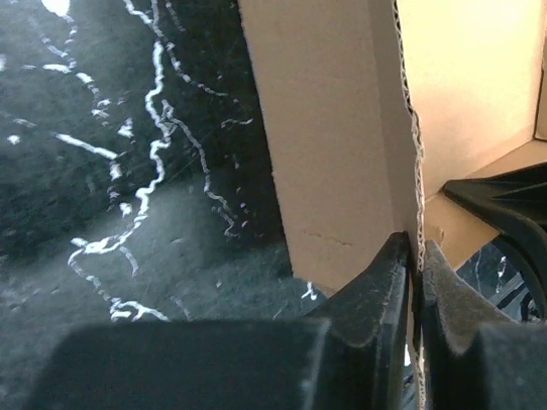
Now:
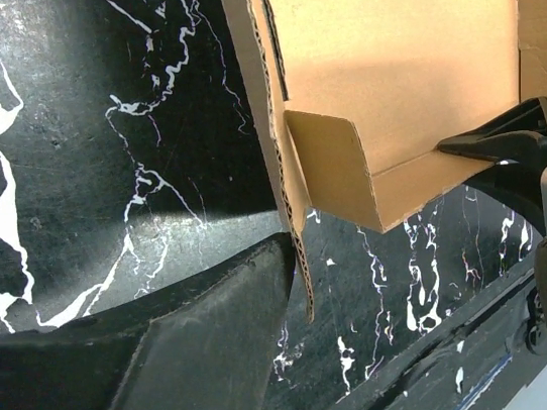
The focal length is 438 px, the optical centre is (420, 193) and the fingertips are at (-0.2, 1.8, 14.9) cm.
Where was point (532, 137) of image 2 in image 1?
[544, 243]
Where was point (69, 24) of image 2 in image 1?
[10, 178]
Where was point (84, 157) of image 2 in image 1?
[50, 310]
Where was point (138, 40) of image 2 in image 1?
[101, 170]
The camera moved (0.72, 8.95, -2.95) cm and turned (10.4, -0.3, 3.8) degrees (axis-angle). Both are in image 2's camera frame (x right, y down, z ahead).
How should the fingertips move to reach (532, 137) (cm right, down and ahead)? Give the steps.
In image 1: (544, 243)
Lens distortion: small
Corrected for the turn = (544, 243) rotated by (-10.4, 0.3, -3.8) degrees = (557, 317)
Parallax in y = 317 - 137 = 180 px
Pixels from centre = 317 - 193 = 124 px
Depth = (focal length * move down - pixels from centre * move ahead) / parallax = (438 * 8.95 - 124 * (-2.95)) / 180 = (3920.1 - (-365.8)) / 180 = 4285.9 / 180 = 23.8 cm
Right of the camera = (x - centre x) * depth / focal length = (532 - 420) * 23.8 / 438 = 6.1 cm
Down from the camera = (y - centre y) * depth / focal length = (137 - 193) * 23.8 / 438 = -3.0 cm
From the fingertips = (right, down, depth) - fingertips = (6.1, -3.0, 23.8) - (-0.2, 1.8, 14.9) = (6.3, -4.8, 8.9) cm
Between the fingers? no
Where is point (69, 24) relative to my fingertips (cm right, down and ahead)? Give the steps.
In image 1: (10, 178)
Lens distortion: small
Corrected for the turn = (10, 178) rotated by (-10.4, 0.3, -3.8) degrees = (10, 285)
Parallax in y = 285 - 24 = 261 px
Pixels from centre = 285 - 193 = 92 px
Depth = (focal length * move down - pixels from centre * move ahead) / parallax = (438 * 8.95 - 92 * (-2.95)) / 261 = (3920.1 - (-271.4)) / 261 = 4191.5 / 261 = 16.1 cm
Right of the camera ≈ -13.1 cm
Down from the camera ≈ -6.3 cm
From the fingertips = (right, down, depth) - fingertips = (-13.1, -6.3, 16.1) - (-0.2, 1.8, 14.9) = (-12.9, -8.1, 1.2) cm
Between the fingers? no
